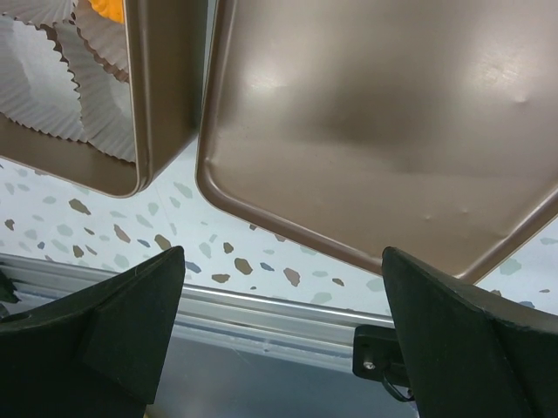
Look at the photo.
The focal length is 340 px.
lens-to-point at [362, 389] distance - 340 mm
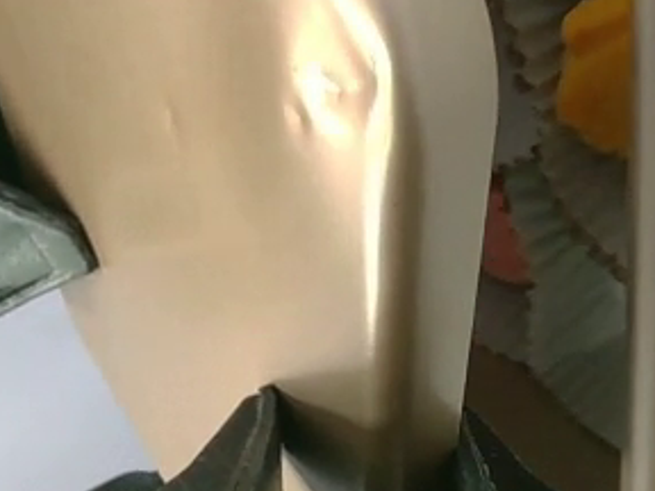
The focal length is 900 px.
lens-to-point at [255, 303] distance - 138 mm
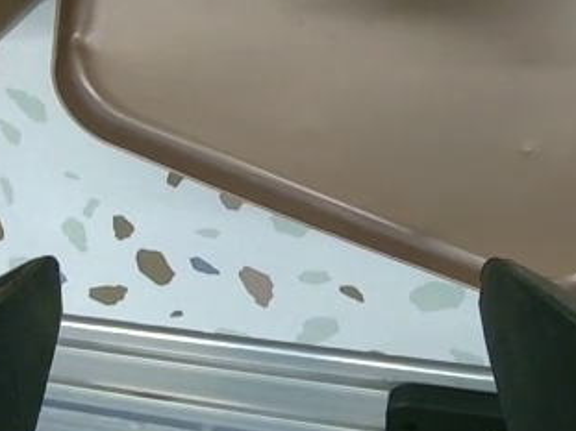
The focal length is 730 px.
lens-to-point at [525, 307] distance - 125 mm
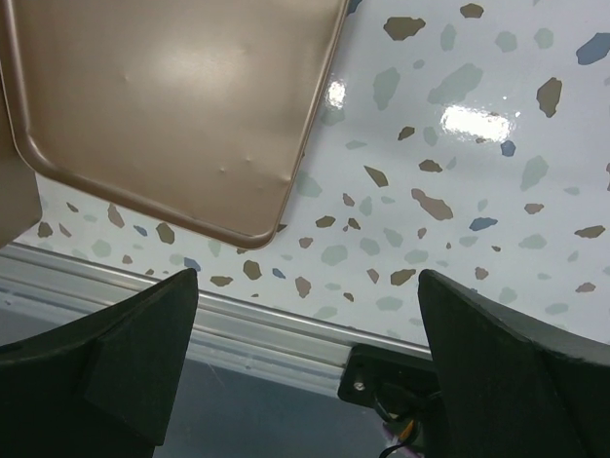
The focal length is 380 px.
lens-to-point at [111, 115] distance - 244 mm
